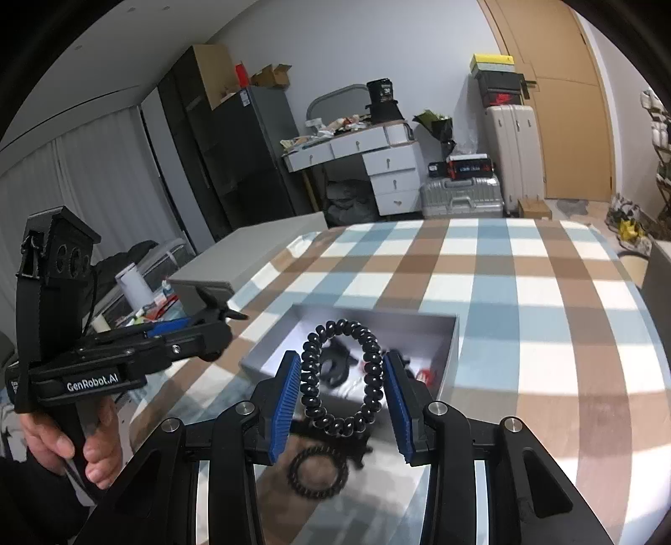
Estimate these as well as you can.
- Is point (266, 374) nearer to the camera than point (327, 149), or the other way round?
- point (266, 374)
- Quick one: depth of point (508, 118)?
- approx. 98.9 cm
- Which is nearest the camera out of point (322, 134) and point (430, 382)?
- point (430, 382)
- i need the depth for point (474, 150)
- approx. 134.0 cm
